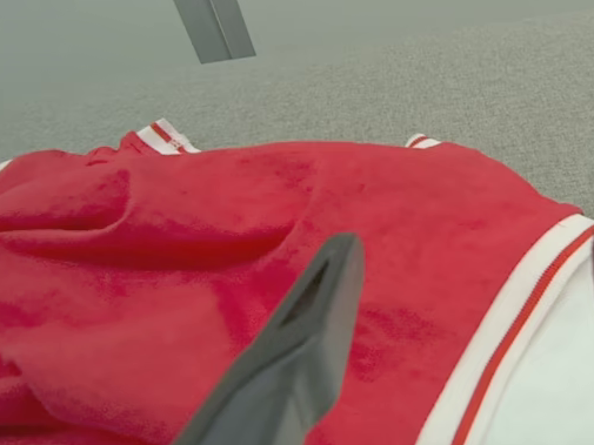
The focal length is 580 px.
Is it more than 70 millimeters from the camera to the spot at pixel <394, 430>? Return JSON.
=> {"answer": true}
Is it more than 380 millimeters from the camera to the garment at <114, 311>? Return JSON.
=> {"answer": false}
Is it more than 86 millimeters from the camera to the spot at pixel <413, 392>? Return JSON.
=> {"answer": true}
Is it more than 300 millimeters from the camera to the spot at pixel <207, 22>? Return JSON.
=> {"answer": true}
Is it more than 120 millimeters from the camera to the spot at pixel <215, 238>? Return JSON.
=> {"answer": true}
